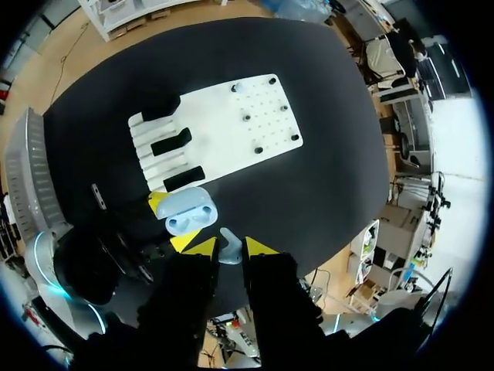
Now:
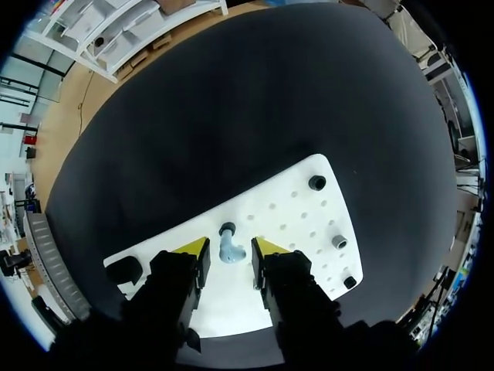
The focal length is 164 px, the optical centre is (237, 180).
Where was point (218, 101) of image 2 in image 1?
[236, 48]
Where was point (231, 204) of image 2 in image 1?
[236, 81]
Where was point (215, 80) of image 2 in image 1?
[236, 41]
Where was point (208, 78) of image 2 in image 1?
[232, 39]
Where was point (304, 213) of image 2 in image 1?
[266, 92]
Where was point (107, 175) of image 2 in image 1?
[162, 63]
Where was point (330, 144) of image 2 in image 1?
[279, 74]
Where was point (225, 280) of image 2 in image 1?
[227, 116]
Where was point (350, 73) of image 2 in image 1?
[296, 53]
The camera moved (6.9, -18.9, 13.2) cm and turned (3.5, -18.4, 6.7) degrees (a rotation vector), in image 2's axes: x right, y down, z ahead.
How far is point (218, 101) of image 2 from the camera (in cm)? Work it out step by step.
In image 1: (236, 48)
Lens distortion: too large to triangulate
Depth by eye ≈ 13.4 cm
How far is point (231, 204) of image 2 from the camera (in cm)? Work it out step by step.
In image 1: (236, 81)
Lens distortion: too large to triangulate
Depth by eye ≈ 13.0 cm
